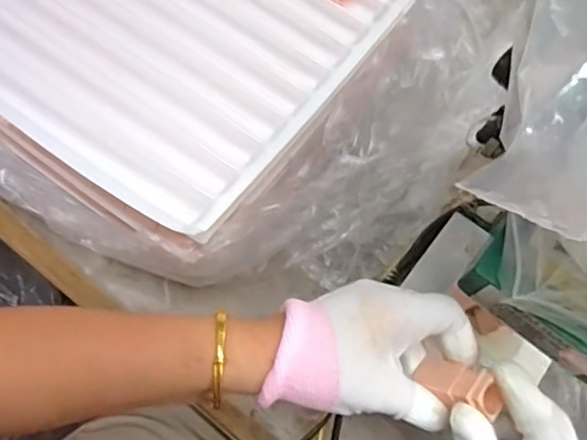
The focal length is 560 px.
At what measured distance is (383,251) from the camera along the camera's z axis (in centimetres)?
51.2

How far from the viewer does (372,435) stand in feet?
1.486

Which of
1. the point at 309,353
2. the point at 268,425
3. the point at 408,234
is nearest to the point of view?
the point at 309,353

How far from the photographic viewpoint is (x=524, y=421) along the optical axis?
0.306m

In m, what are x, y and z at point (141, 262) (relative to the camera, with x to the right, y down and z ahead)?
(-0.112, 0.032, 0.409)

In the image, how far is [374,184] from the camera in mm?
478

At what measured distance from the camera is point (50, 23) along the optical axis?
0.455 metres

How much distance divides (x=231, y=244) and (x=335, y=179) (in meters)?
0.092

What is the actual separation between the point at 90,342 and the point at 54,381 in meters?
0.029

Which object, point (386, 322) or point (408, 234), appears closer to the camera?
point (386, 322)

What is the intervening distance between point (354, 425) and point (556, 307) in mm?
221

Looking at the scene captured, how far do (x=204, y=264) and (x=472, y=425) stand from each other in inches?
8.15

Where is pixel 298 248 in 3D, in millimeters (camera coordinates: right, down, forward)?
(4, 24, 474)

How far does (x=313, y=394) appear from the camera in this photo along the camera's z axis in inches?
11.89

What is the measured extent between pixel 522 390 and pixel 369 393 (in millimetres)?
81

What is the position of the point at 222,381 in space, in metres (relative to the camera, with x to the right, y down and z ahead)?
(-0.039, 0.087, 0.302)

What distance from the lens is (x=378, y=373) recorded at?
30.9 centimetres

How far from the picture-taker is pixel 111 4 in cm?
46.1

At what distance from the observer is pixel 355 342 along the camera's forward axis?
304 millimetres

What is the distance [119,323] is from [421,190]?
31.6 cm

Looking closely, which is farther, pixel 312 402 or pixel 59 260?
pixel 59 260

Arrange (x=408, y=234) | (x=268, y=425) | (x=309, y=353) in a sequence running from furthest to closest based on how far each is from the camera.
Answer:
(x=408, y=234) → (x=268, y=425) → (x=309, y=353)

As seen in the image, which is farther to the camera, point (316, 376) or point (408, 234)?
point (408, 234)
